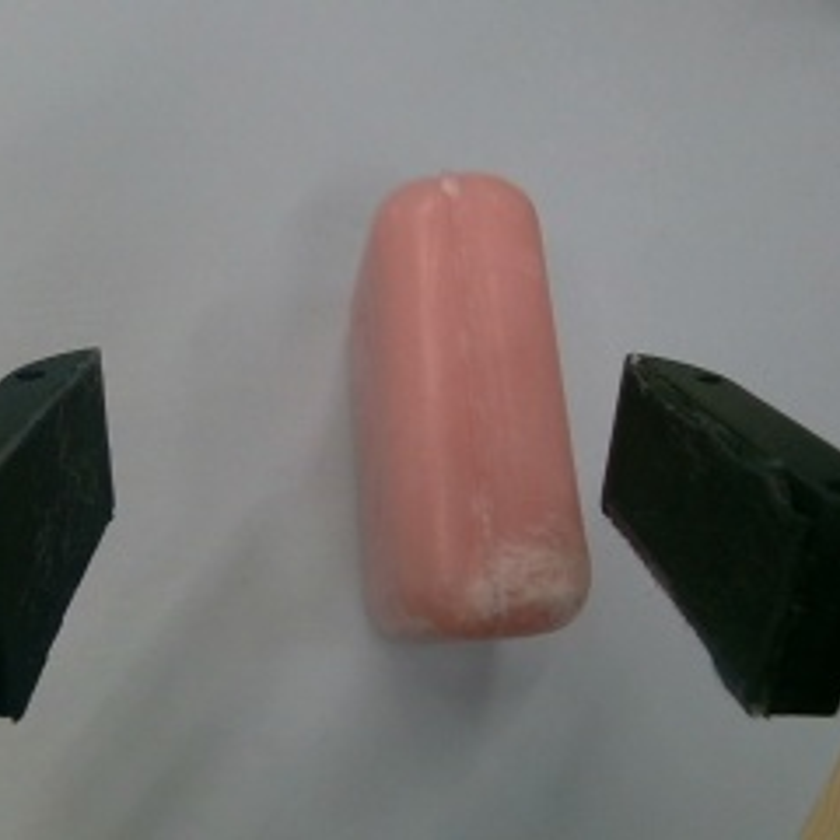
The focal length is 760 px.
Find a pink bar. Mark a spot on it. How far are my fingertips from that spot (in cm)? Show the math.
Where the fingertips would meet: pixel (345, 387), depth ≈ 10.8 cm
Pink bar: pixel (474, 526), depth ≈ 11.4 cm
Ahead = object depth − fingertip depth = 11.4 − 10.8 = 0.6 cm
Right of the fingertips ≈ 2.0 cm
Down from the fingertips ≈ 2.1 cm
Total distance = √(ahead² + right² + down²) = √(0.6² + 2.0² + 2.1²) = 3.0 cm
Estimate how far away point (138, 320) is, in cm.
17.9
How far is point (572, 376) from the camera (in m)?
0.180
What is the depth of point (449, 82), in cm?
20.3
